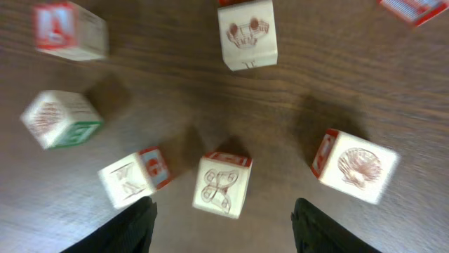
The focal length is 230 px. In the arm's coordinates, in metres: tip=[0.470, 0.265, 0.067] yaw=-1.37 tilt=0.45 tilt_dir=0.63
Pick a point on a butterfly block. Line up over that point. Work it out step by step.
Butterfly block: at (225, 168)
Going straight down, the gripper lands at: (237, 180)
Error right in the image ≈ -0.009 m
Error up in the image ≈ 0.008 m
Image right, in the arm's axes = (cos(yaw), sin(yaw)) = (cos(-1.37), sin(-1.37)) = (0.199, -0.980)
Image up, in the arm's axes = (-sin(yaw), cos(yaw)) = (0.980, 0.199)
Move = error right * image right + error up * image up = -0.009 * (0.199, -0.980) + 0.008 * (0.980, 0.199) = (0.006, 0.010) m
Goal = tip + move = (0.470, 0.265) + (0.006, 0.010) = (0.476, 0.275) m
Length of the move = sqrt(0.006^2 + 0.010^2) = 0.012 m
Lined up to begin with (within 0.02 m)? 0.012 < 0.02, so yes
